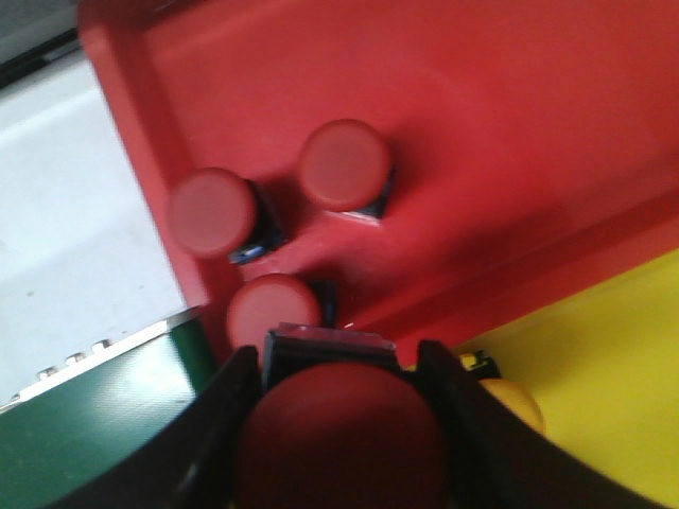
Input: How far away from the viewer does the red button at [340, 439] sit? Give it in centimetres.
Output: 8.1 cm.
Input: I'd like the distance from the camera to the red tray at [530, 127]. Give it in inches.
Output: 11.0 in.
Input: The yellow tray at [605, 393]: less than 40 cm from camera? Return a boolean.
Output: True
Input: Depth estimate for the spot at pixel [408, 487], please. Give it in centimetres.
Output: 8.0 cm.
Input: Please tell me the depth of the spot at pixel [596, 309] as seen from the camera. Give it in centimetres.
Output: 27.2 cm.
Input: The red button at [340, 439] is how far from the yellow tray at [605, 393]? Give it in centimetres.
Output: 23.8 cm.
